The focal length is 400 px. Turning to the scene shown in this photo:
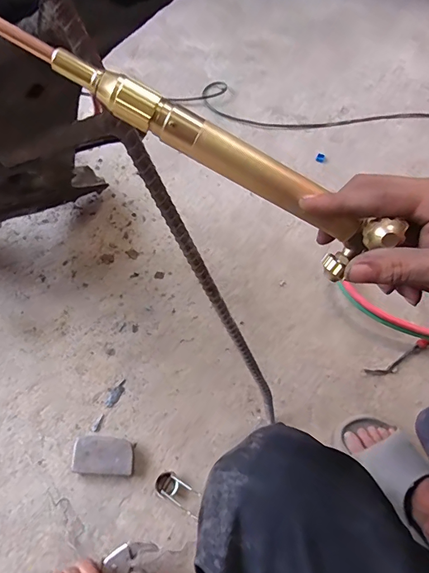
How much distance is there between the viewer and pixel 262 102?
113.2cm

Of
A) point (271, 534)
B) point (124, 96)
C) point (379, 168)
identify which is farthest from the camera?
point (379, 168)

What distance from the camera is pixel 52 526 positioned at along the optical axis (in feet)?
2.173

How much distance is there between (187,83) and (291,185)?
1010mm

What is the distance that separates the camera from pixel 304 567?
29.9cm

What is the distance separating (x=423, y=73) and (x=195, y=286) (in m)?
0.969

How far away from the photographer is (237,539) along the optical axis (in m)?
0.319

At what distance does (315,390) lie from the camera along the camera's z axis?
775 mm

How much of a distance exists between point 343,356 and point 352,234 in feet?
1.860

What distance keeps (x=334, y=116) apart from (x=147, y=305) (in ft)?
2.478

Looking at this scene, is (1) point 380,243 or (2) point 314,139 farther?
(2) point 314,139

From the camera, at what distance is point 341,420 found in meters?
0.745

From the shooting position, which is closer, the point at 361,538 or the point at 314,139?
the point at 361,538

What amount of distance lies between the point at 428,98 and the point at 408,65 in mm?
130

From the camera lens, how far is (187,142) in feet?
0.857

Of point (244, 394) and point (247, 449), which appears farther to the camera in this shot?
point (244, 394)

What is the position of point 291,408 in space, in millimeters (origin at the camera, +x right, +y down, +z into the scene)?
(146, 229, 757)

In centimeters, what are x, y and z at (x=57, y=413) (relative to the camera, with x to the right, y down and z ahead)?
(-29.3, 23.6, 74.7)

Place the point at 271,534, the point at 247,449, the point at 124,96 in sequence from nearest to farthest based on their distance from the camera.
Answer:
the point at 124,96, the point at 271,534, the point at 247,449

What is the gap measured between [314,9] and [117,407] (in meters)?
1.333

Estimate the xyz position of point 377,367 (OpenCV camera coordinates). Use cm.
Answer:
(32.2, 16.1, 79.3)

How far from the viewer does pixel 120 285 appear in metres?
0.870

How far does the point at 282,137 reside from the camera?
107.2cm
